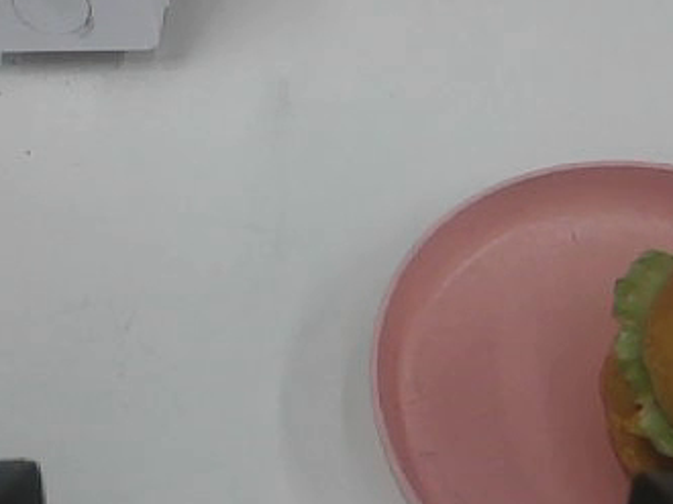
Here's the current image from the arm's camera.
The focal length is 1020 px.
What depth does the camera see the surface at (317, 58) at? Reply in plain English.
Roughly 518 millimeters from the viewpoint.
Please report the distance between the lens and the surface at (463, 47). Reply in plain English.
Looks like 518 millimeters.
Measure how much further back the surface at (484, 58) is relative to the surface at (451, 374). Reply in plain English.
It's 111 millimeters deeper.
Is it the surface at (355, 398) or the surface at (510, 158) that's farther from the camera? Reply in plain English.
the surface at (510, 158)
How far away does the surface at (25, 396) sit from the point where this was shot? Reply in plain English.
Close to 410 millimeters.
